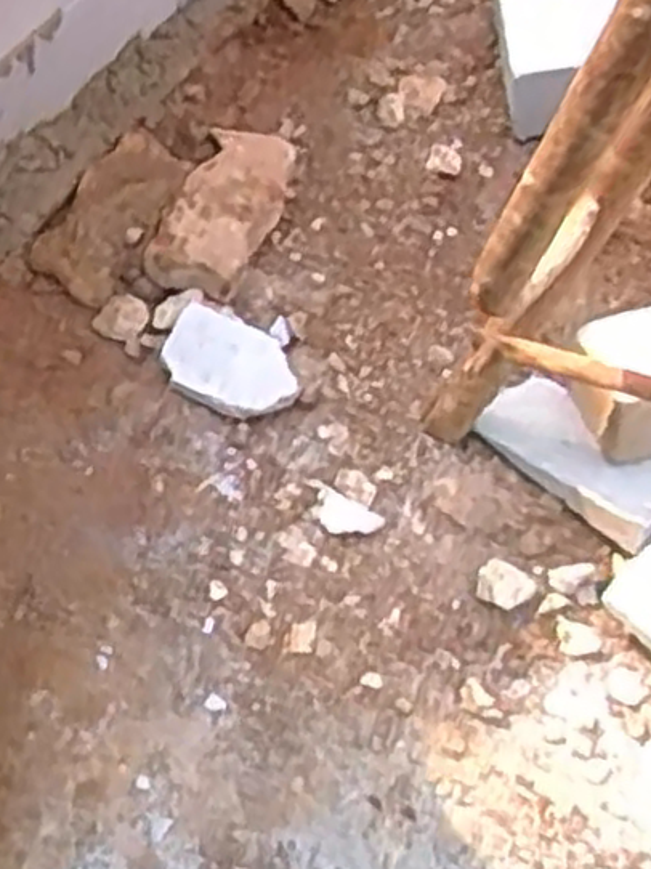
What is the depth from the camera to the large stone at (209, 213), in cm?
127.7
